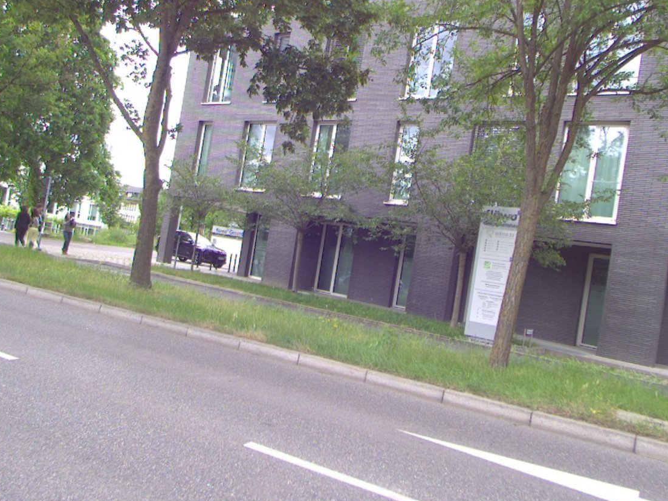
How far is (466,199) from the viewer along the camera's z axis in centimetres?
1297

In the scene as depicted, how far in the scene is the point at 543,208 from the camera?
8.75m

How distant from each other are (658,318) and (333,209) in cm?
900

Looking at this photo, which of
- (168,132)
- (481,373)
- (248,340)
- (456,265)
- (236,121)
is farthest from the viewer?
(236,121)

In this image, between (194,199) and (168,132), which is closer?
(168,132)

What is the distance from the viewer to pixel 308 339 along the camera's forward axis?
8.60 metres

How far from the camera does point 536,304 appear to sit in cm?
1845

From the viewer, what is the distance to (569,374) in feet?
30.5

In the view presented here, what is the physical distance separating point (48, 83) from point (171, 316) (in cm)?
1193

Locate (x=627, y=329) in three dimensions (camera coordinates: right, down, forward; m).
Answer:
(7.61, 1.97, 15.81)

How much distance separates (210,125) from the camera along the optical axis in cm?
2558

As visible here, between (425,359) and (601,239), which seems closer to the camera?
(425,359)

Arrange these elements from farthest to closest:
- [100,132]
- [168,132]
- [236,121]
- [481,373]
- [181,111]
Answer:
[100,132]
[181,111]
[236,121]
[168,132]
[481,373]

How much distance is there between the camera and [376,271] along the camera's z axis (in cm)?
2171

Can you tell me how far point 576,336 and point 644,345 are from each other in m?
2.42

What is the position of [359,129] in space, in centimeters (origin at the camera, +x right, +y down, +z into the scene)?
(90, -412, 2098)

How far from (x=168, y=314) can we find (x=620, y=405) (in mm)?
6580

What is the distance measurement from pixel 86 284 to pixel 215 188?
980 centimetres

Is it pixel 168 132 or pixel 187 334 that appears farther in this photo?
pixel 168 132

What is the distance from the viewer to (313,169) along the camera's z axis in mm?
18345

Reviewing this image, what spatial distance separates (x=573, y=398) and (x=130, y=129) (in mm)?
9371

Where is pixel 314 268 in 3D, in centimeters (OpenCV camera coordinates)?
(-79, 68, 2331)

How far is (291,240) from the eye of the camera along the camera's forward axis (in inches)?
873
